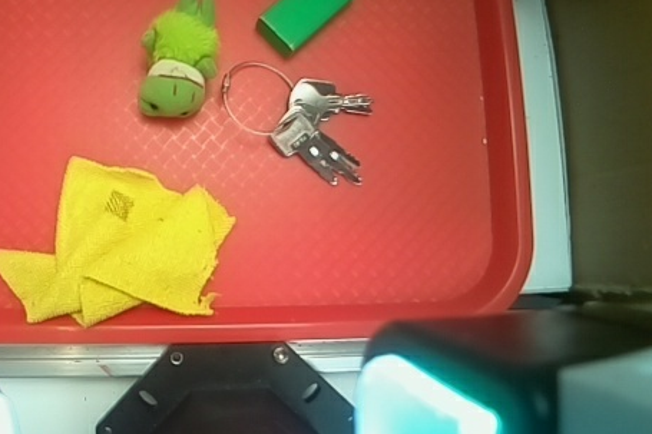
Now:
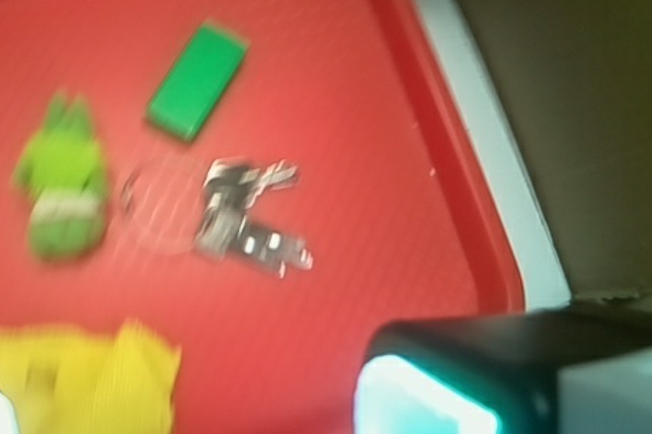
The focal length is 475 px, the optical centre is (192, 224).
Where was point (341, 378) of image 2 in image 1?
[357, 282]
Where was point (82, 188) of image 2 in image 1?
[192, 66]
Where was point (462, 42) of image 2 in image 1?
[541, 42]
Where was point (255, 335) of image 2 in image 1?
[297, 226]
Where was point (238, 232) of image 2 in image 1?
[309, 138]
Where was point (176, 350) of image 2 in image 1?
[231, 219]
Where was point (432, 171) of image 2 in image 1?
[484, 140]
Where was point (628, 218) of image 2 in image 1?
[638, 218]
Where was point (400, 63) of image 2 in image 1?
[483, 42]
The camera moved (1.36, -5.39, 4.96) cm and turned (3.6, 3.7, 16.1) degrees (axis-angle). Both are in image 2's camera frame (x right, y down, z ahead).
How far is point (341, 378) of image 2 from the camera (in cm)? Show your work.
Same point in image 1: (357, 282)
Lens distortion: small
With the camera's turn undone = (357, 282) rotated by (-3.6, -3.7, -16.1) degrees = (338, 267)
Shift in y = 267 − 378 = -111 px
Pixels from centre = 267 − 224 = 43 px
Depth = (focal length × move down − pixels from centre × move ahead) / shift = (475 × (-5.39) − 43 × 4.96) / (-111) = (-2560.25 − 213.28) / (-111) = -2773.53 / (-111) = 25.0 cm
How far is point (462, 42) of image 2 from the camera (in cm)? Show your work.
Same point in image 1: (541, 42)
Lens distortion: too large to triangulate
Estimated depth ≈ 28.7 cm
